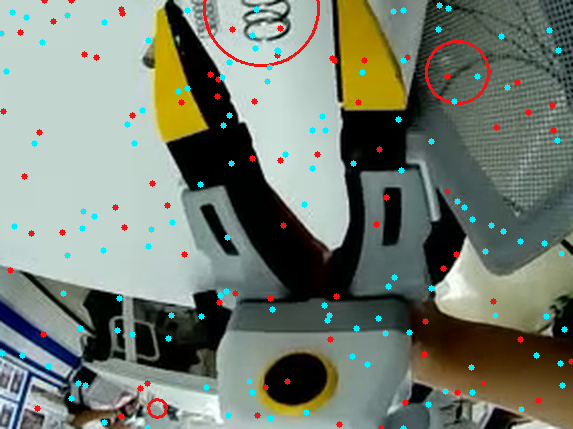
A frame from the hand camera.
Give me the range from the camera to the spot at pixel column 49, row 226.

0.636m.

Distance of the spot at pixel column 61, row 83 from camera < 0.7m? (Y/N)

Y.

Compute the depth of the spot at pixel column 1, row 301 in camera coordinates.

2.761m.

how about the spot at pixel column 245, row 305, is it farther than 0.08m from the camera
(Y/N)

Y.

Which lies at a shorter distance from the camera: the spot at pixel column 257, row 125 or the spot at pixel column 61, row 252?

The spot at pixel column 257, row 125.

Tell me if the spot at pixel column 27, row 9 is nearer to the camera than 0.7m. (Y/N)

Y.

